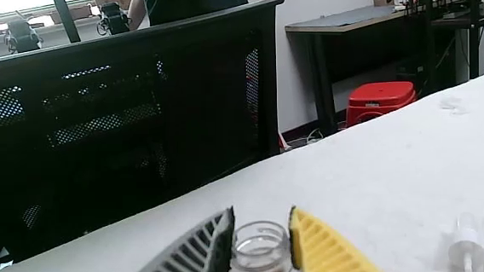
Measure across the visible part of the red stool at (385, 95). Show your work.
Actual size ≈ 30.8 cm
Opposite edges: (348, 108), (412, 86)
Apparent size = √((412 - 348)² + (108 - 86)²) = 68 px
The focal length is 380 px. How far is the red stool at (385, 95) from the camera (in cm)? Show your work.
Depth = focal length · actual size / apparent size = 380 · 30.8 / 68 = 172.1 cm
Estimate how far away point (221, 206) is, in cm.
41.1
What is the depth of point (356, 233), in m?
0.325
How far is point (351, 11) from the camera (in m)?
2.403
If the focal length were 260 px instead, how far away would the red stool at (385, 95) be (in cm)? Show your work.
Depth = focal length · actual size / apparent size = 260 · 30.8 / 68 = 117.8 cm
